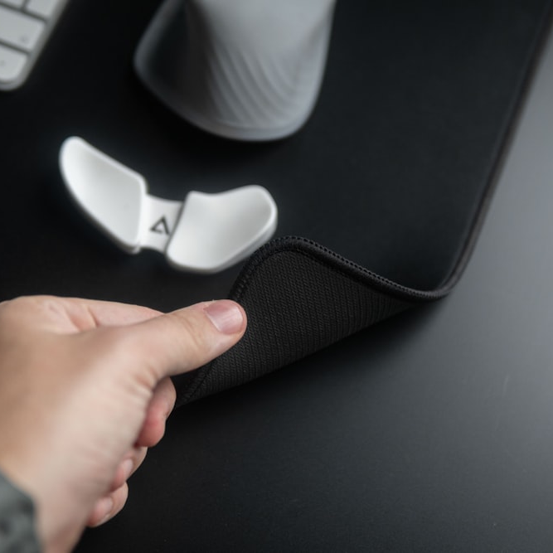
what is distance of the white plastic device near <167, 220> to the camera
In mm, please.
468 millimetres
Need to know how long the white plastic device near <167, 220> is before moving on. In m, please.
0.085 metres
